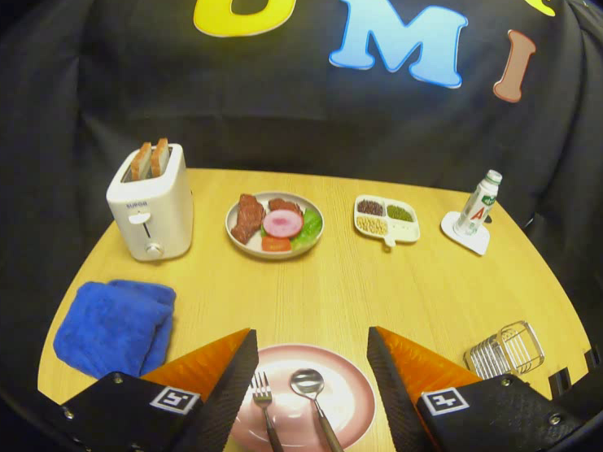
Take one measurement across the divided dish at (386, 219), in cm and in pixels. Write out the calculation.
Actual span: about 17.2 cm
Opposite edges: (353, 216), (419, 228)
Span in pixels = sqrt((419 - 353)^2 + (228 - 216)^2) = 67 px
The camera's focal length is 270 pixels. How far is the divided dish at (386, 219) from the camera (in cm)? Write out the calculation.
Depth = focal length * actual span / span in pixels = 270 * 17.2 / 67 = 69.3 cm
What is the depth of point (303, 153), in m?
0.73
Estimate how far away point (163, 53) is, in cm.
44.9
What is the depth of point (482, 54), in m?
0.50
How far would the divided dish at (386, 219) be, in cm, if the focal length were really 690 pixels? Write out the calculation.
Depth = focal length * actual span / span in pixels = 690 * 17.2 / 67 = 177.1 cm
